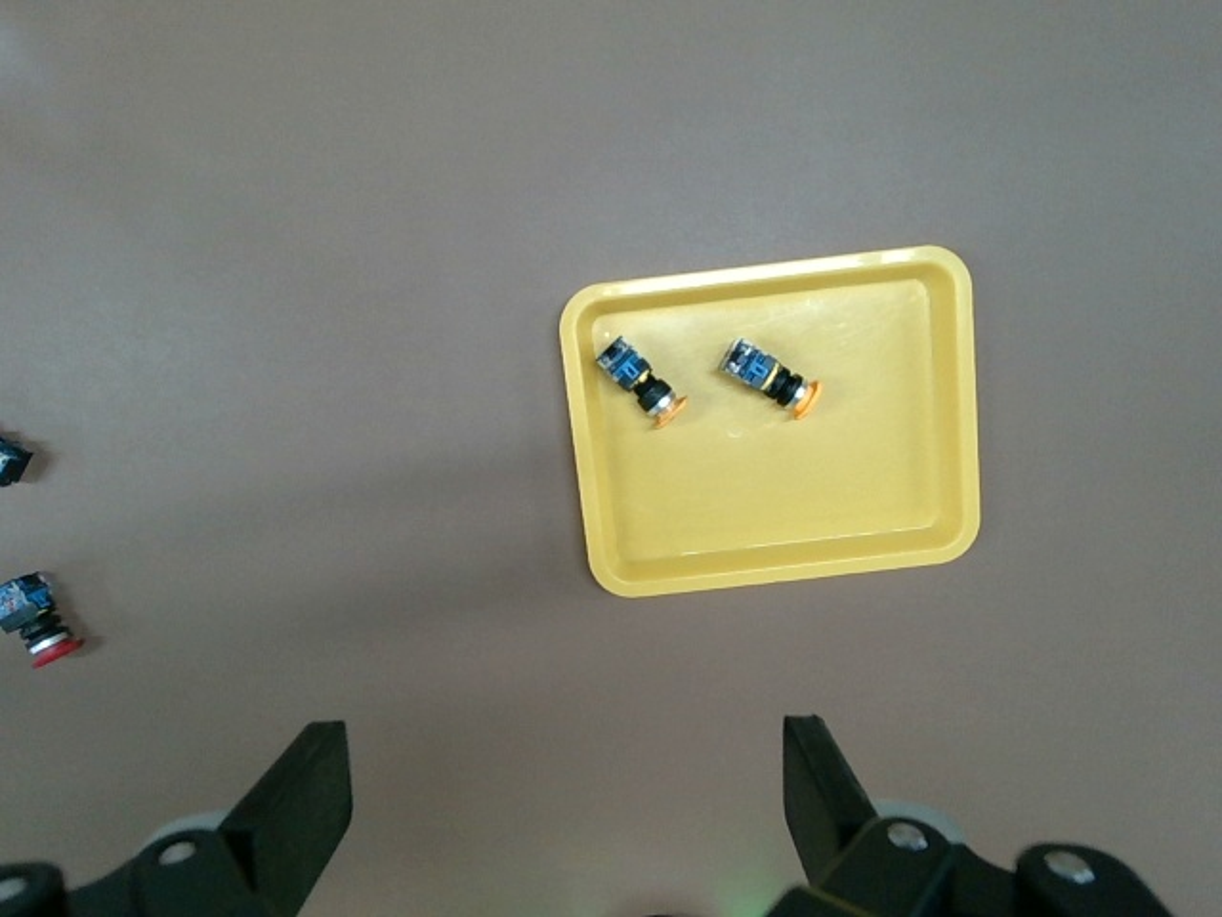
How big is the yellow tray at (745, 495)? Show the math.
Real size ≈ 33.5 cm
Edge pixels: (575, 445), (975, 399)
Size in pixels = √((975 - 575)² + (445 - 399)²) = 403 px
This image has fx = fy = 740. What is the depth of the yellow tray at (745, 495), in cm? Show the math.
Depth = focal length · real size / size in pixels = 740 · 33.5 / 403 = 61.5 cm
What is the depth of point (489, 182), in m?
0.61
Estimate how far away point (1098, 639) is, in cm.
66.4
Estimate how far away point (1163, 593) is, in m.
0.66
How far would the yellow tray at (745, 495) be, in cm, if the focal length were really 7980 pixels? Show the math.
Depth = focal length · real size / size in pixels = 7980 · 33.5 / 403 = 663.3 cm
